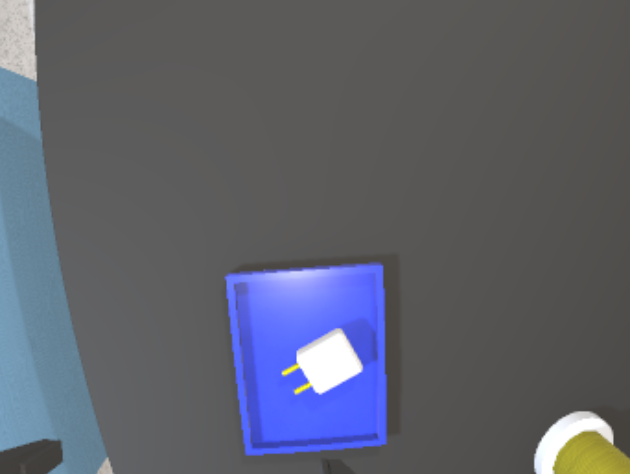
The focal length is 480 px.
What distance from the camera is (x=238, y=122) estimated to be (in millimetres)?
369

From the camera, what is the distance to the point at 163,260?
37.4 cm

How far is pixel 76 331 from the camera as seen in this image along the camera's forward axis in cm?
37.5

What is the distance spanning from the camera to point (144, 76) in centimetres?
36.1

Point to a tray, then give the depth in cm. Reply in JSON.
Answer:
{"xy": [290, 325], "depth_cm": 38.1}

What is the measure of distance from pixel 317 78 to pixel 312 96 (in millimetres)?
16

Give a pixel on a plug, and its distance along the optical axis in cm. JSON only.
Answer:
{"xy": [326, 362], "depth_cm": 36.3}

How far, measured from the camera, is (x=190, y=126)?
0.367 m

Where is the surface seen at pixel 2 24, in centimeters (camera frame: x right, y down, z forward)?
(-73.1, -53.6, 90.9)

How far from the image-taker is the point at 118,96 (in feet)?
1.184

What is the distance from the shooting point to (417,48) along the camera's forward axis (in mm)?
371

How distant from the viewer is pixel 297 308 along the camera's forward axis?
38.1 cm

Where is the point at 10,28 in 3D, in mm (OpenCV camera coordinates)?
(-707, -521, 912)
